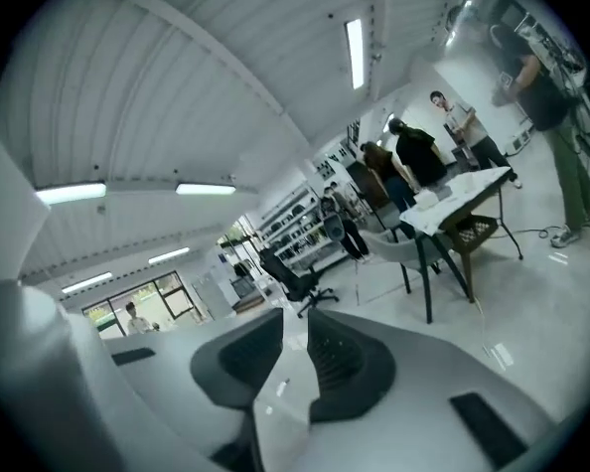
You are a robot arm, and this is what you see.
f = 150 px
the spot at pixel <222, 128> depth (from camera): 1.80 meters.
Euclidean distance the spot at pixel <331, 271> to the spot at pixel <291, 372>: 2.36 meters.
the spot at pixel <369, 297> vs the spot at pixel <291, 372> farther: The spot at pixel <369, 297>.
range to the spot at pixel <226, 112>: 1.60 meters.
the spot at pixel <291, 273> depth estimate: 1.85 meters.
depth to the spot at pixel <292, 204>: 3.69 meters.
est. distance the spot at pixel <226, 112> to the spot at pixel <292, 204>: 2.43 meters.
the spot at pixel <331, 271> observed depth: 3.27 meters.
